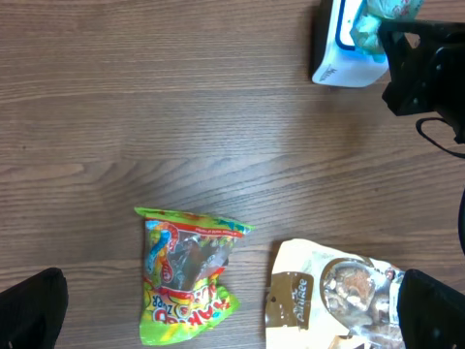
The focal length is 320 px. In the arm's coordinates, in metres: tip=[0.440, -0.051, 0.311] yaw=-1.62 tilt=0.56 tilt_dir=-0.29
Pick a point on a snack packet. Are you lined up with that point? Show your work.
Snack packet: at (191, 238)
Going straight down, the gripper lands at: (191, 222)
Error right in the image ~ 0.000 m
Error up in the image ~ -0.018 m
Image right, in the arm's axes = (cos(yaw), sin(yaw)) = (cos(-1.62), sin(-1.62)) = (-0.049, -0.999)
Image up, in the arm's axes = (-sin(yaw), cos(yaw)) = (0.999, -0.049)
Move = error right * image right + error up * image up = 0.000 * (-0.049, -0.999) + (-0.018) * (0.999, -0.049) = (-0.018, 0.001) m
Target = tip + move = (0.440, -0.051) + (-0.018, 0.001) = (0.422, -0.050) m
Distance to move = sqrt((-0.018)**2 + 0.001**2) = 0.018 m
Lined up (within 0.02 m)? 0.018 < 0.02, so yes
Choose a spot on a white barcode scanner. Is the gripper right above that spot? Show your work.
White barcode scanner: at (346, 68)
Going straight down, the gripper lands at: (191, 222)
Error right in the image ~ 0.190 m
Error up in the image ~ 0.194 m
Image right, in the arm's axes = (cos(yaw), sin(yaw)) = (cos(-1.62), sin(-1.62)) = (-0.049, -0.999)
Image up, in the arm's axes = (-sin(yaw), cos(yaw)) = (0.999, -0.049)
Move = error right * image right + error up * image up = 0.190 * (-0.049, -0.999) + 0.194 * (0.999, -0.049) = (0.184, -0.199) m
Target = tip + move = (0.440, -0.051) + (0.184, -0.199) = (0.624, -0.250) m
Distance to move = sqrt(0.184**2 + (-0.199)**2) = 0.271 m
Lined up (within 0.02 m)? 0.271 >= 0.02, so no
